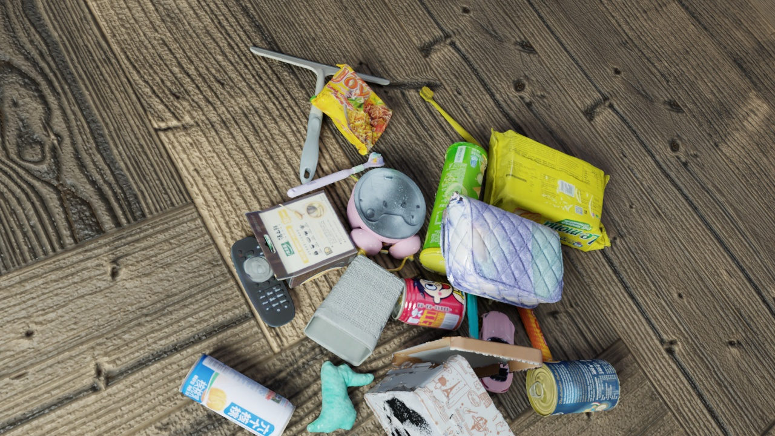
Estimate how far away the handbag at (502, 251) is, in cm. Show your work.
Edge pixels: (440, 235), (563, 276)
Actual size: about 18.7 cm
Apparent size = sqrt((563 - 440)^2 + (276 - 235)^2) = 130 px
Focal length: about 560 px
Depth = focal length * actual size / apparent size = 560 * 18.7 / 130 = 80.6 cm
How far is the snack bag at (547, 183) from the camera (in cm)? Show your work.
Edge pixels: (484, 188), (610, 241)
Actual size: about 23.2 cm
Apparent size = sqrt((610 - 484)^2 + (241 - 188)^2) = 137 px
Depth = focal length * actual size / apparent size = 560 * 23.2 / 137 = 94.8 cm
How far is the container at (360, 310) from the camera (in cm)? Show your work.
Edge pixels: (383, 268), (330, 351)
Actual size: about 13.5 cm
Apparent size = sqrt((383 - 330)^2 + (351 - 268)^2) = 98 px
Depth = focal length * actual size / apparent size = 560 * 13.5 / 98 = 77.1 cm
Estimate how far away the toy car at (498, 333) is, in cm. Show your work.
Edge pixels: (498, 311), (497, 393)
Actual size: about 12.1 cm
Apparent size = sqrt((498 - 497)^2 + (393 - 311)^2) = 82 px
Depth = focal length * actual size / apparent size = 560 * 12.1 / 82 = 82.6 cm
